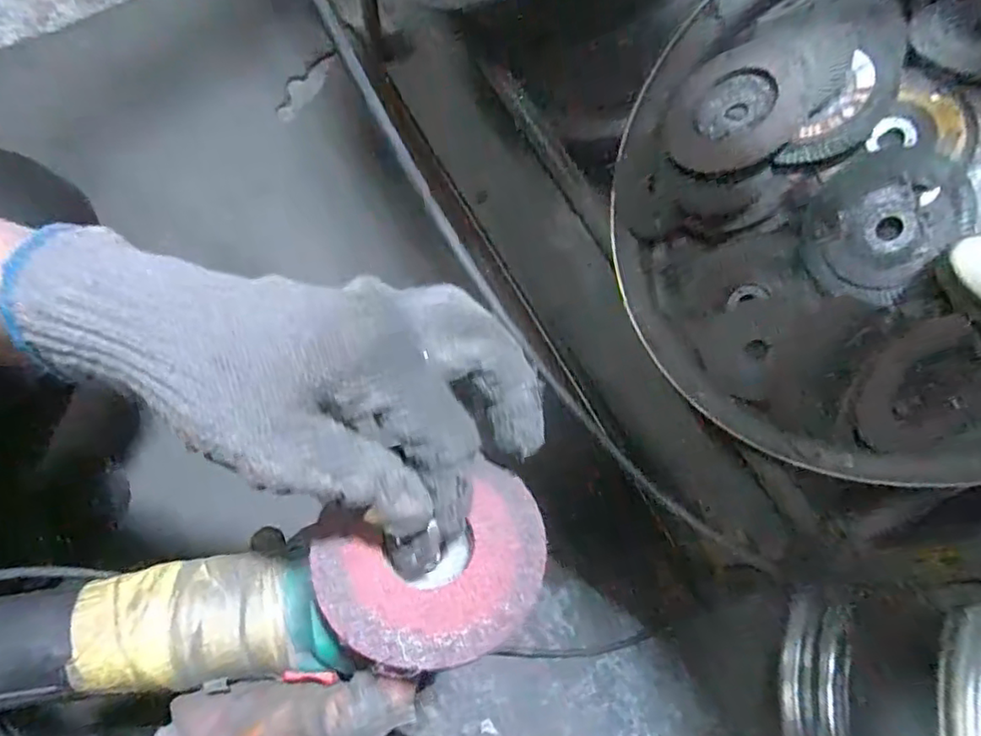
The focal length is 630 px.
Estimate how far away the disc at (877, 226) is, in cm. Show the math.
Endpoints: (819, 289), (959, 164)
Physical size ≈ 12.1 cm
Size in pixels = sqrt((959 - 819)^2 + (289 - 164)^2) = 188 px
Distance = focal length * physical size / size in pixels = 630 * 12.1 / 188 = 40.5 cm
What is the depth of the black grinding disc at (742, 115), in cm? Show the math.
Endpoints: (667, 112), (805, 112)
Physical size ≈ 9.4 cm
Size in pixels = 805 - 667 = 138 px
Distance = focal length * physical size / size in pixels = 630 * 9.4 / 138 = 42.9 cm
